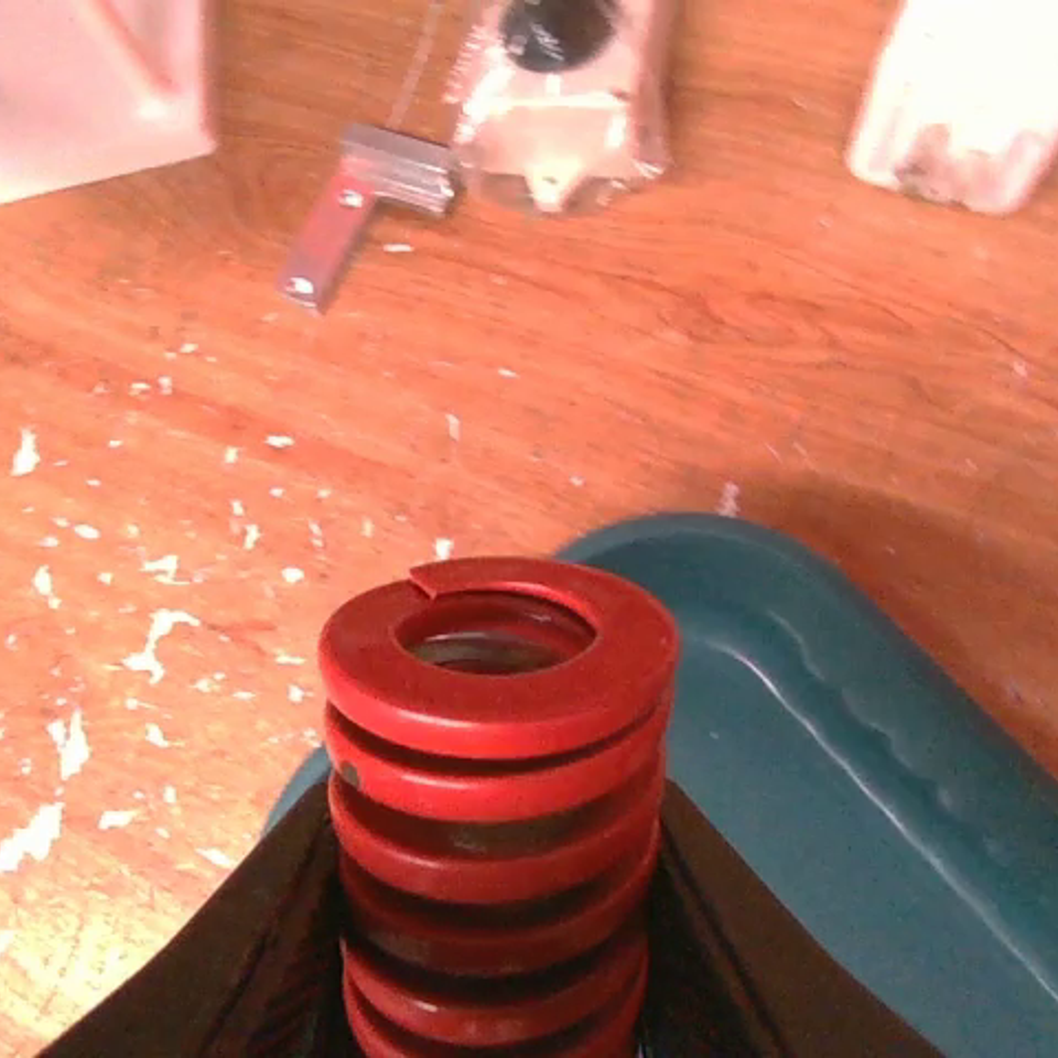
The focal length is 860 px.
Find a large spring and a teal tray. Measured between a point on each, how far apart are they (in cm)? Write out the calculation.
Large spring: pixel (501, 693), depth ≈ 6.2 cm
Teal tray: pixel (935, 860), depth ≈ 22.7 cm
Difference in the image plane ≈ 14.1 cm
Depth difference = 22.7 - 6.2 = 16.5 cm
Total distance = sqrt(difference in the image plane^2 + depth difference^2) = sqrt(14.1^2 + 16.5^2) = 21.7 cm
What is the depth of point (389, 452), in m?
0.293
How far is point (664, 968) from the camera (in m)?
0.076
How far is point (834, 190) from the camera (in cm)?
29.5
